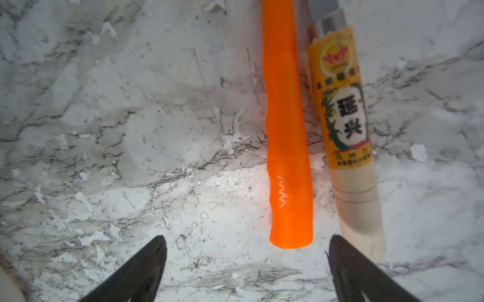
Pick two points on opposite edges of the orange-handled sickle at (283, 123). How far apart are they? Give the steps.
True size ≈ 2.2 cm
Opposite edges: (266, 124), (304, 123)
Size in pixels = √((304 − 266)² + (124 − 123)²) = 38 px
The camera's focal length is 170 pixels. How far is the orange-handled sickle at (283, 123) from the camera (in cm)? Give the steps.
Distance = focal length × true size / size in pixels = 170 × 2.2 / 38 = 9.8 cm
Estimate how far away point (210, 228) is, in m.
0.138
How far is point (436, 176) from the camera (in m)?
0.121
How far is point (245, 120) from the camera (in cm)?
11.0
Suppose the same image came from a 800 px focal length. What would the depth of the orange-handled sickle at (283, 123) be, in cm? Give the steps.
Distance = focal length × true size / size in pixels = 800 × 2.2 / 38 = 46.3 cm
